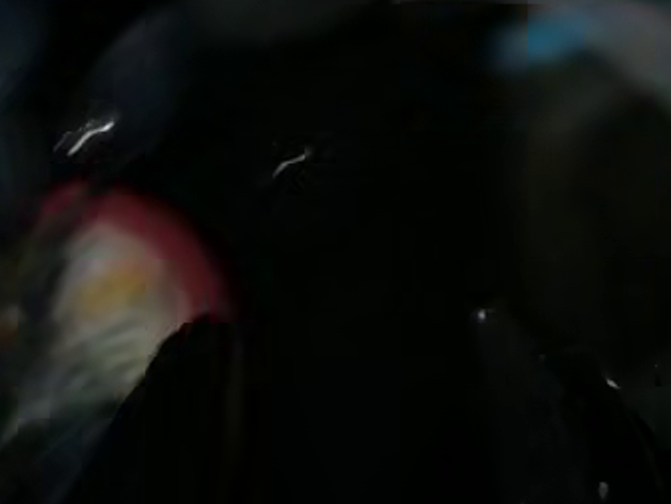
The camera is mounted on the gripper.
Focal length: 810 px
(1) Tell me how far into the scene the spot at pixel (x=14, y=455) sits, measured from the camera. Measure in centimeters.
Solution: 17.9cm
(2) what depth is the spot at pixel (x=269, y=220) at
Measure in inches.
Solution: 9.9in
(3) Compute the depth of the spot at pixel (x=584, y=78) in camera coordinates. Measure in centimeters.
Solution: 31.2cm
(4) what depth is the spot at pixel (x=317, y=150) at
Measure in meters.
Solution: 0.275m
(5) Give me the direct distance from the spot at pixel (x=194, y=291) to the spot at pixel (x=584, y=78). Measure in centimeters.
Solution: 17.9cm
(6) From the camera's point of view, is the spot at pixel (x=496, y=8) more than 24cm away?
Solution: yes
